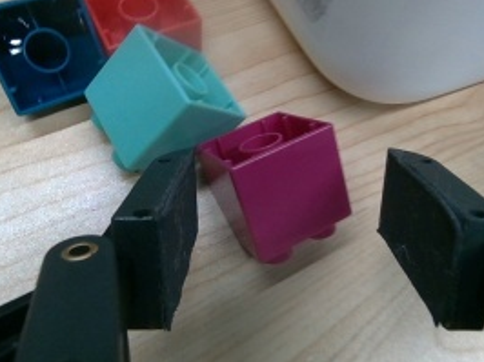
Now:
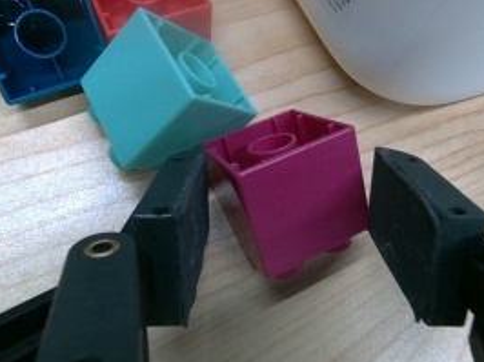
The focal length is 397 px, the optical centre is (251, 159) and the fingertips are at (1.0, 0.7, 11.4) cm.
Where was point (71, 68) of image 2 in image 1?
[74, 80]
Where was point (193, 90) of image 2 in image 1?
[188, 96]
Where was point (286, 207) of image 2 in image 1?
[275, 197]
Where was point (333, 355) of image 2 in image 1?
[323, 330]
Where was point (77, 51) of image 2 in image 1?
[80, 65]
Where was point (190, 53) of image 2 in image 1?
[183, 64]
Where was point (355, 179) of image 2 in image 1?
[336, 171]
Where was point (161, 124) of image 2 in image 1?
[159, 128]
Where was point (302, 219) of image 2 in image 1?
[290, 207]
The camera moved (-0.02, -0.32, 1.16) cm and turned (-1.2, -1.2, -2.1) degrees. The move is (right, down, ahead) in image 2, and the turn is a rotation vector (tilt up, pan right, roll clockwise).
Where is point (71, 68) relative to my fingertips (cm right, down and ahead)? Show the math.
Match in image 1: (74, 80)
Lens distortion: small
Corrected for the turn = (74, 80) rotated by (1.2, 1.2, 2.1) degrees = (86, 66)
Parallax in x = 86 − 71 = 15 px
Pixels from centre = 86 − 251 = -165 px
Depth = (focal length × move right − pixels from centre × move ahead) ÷ parallax = (397 × (-0.02) − (-165) × 1.16) ÷ 15 = (-7.94 − (-191.4)) ÷ 15 = 183.46 ÷ 15 = 12.2 cm
Right of the camera = (x − centre x) × depth ÷ focal length = (71 − 251) × 12.2 ÷ 397 = -5.5 cm
Down from the camera = (y − centre y) × depth ÷ focal length = (68 − 159) × 12.2 ÷ 397 = -2.8 cm
From the fingertips = (right, down, depth) − fingertips = (-5.5, -2.8, 12.2) − (1.0, 0.7, 11.4) = (-6.5, -3.5, 0.8) cm
Would closing now pinch that exact spot? no
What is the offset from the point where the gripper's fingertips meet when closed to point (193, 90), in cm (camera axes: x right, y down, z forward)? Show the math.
Match in image 1: (188, 96)
Lens distortion: small
Corrected for the turn = (188, 96) rotated by (1.2, 1.2, 2.1) degrees = (199, 86)
Parallax in x = 199 − 193 = 6 px, too small to triangulate
Depth by eye ≈ 10.3 cm
Right of the camera = (x − centre x) × depth ÷ focal length = (193 − 251) × 10.3 ÷ 397 = -1.5 cm
Down from the camera = (y − centre y) × depth ÷ focal length = (90 − 159) × 10.3 ÷ 397 = -1.8 cm
From the fingertips = (right, down, depth) − fingertips = (-1.5, -1.8, 10.3) − (1.0, 0.7, 11.4) = (-2.5, -2.5, -1.1) cm
Would closing now pinch that exact spot? no
